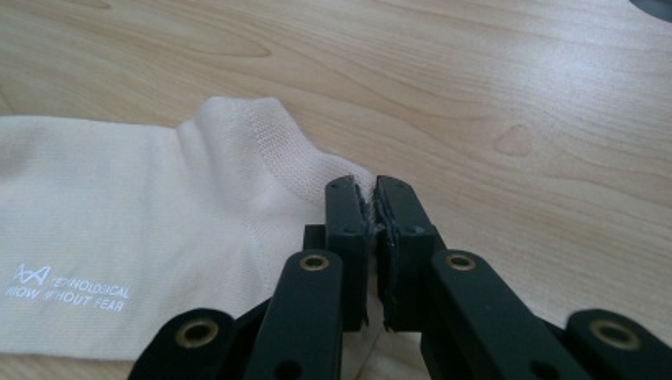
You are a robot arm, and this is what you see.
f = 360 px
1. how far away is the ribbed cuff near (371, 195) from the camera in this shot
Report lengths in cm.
Roughly 9.6 centimetres from the viewpoint.
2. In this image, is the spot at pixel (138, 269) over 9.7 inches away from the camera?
Nope
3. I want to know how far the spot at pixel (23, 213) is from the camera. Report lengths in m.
About 0.129 metres from the camera.
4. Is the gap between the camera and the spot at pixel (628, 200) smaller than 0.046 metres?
Nope
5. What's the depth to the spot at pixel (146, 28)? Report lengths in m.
The spot at pixel (146, 28) sits about 0.172 metres away.
